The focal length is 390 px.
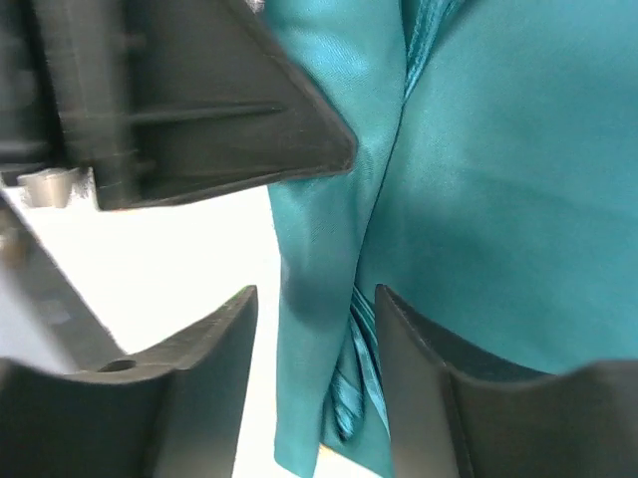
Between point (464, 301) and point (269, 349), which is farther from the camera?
point (269, 349)

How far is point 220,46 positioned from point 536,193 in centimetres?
10.5

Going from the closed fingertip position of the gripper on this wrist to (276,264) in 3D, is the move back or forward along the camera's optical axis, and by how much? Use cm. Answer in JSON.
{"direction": "forward", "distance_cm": 4.7}

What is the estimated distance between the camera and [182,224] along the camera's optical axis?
0.227m

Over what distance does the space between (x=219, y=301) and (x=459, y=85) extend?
17.0 centimetres

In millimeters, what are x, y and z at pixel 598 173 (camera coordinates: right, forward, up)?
(83, 115, 21)

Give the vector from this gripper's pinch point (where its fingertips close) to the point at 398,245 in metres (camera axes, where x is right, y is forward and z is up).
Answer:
(0.033, 0.006, 0.018)

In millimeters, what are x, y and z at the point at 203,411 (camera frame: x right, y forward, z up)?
(-23, 76, -33)

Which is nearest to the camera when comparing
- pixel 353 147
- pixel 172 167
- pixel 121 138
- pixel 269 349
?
pixel 121 138

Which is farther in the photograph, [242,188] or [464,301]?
[464,301]

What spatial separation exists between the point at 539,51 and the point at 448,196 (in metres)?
0.051

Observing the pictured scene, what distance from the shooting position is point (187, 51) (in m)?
0.100

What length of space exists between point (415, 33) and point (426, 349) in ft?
0.323

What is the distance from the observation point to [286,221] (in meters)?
0.148

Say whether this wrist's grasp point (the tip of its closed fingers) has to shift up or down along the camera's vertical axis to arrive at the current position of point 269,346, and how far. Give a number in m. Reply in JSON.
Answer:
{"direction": "down", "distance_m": 0.038}

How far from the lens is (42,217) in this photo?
0.329 metres

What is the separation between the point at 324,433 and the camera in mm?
207

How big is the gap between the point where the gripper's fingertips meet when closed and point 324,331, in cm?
3.1

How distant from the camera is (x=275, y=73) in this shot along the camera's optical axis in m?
0.113

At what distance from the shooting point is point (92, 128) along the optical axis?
8.5 cm

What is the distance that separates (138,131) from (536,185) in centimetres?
12.0

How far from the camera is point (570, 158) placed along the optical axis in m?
0.117

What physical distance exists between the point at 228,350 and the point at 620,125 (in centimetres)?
12.3

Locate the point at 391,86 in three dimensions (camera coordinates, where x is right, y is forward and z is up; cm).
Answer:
(2.4, 12.9, 5.2)

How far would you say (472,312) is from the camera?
0.149 m

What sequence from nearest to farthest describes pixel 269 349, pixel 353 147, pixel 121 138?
1. pixel 121 138
2. pixel 353 147
3. pixel 269 349

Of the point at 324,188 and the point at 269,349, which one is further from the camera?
the point at 269,349
